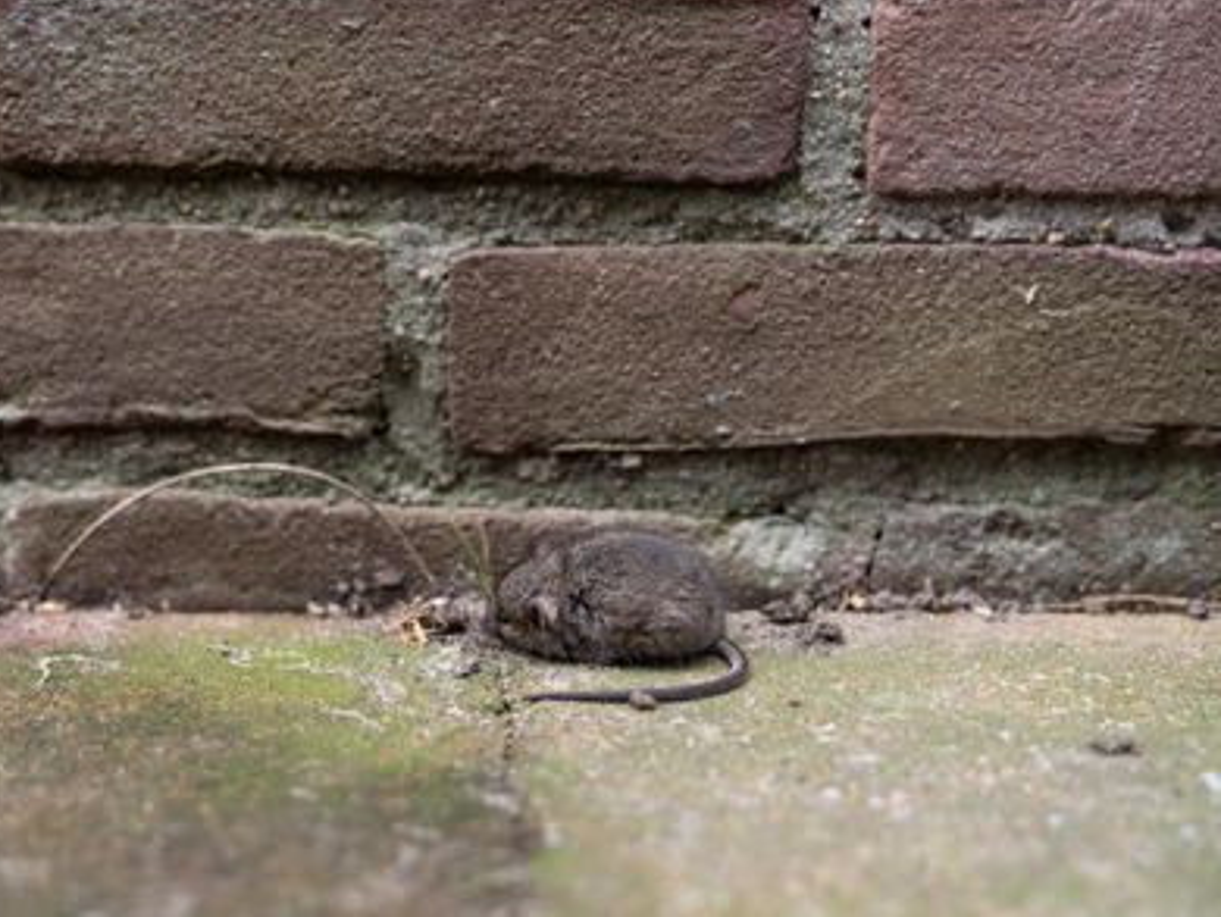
Q1. What's the overall length of the dead mouse at (621, 611)? [m] A rough figure will do. Tell me briefly.
A1. It's about 0.06 m long.

Q2. How far is the thin twig at (236, 471) from me, looking through this camera? [m] A rough figure will do. Tell me briefly.
A2. It's 0.60 m away.

Q3. Give the depth of the dead mouse at (621, 611) relative to the camera. [m] A rough figure will do. Tell me briefly.
A3. Around 0.56 m.

Q4. I want to know how far the brown brick at (389, 70) is from the camera. [m] A rough figure will do. Tell me briefly.
A4. Close to 0.58 m.

